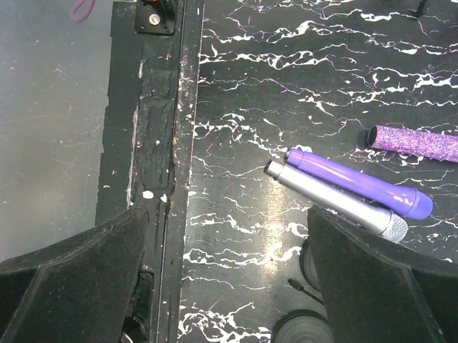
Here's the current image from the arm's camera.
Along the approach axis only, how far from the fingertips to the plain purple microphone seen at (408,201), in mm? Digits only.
163
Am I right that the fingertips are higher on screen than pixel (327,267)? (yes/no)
yes
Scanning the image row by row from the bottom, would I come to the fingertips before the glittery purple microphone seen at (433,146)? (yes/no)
yes
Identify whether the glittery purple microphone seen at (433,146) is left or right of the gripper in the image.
right
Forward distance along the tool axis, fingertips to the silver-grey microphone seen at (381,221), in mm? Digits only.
140
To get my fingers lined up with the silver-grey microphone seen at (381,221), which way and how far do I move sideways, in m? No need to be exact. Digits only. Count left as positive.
-0.23
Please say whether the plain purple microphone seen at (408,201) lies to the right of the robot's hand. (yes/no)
yes
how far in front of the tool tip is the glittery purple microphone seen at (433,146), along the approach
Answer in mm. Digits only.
236
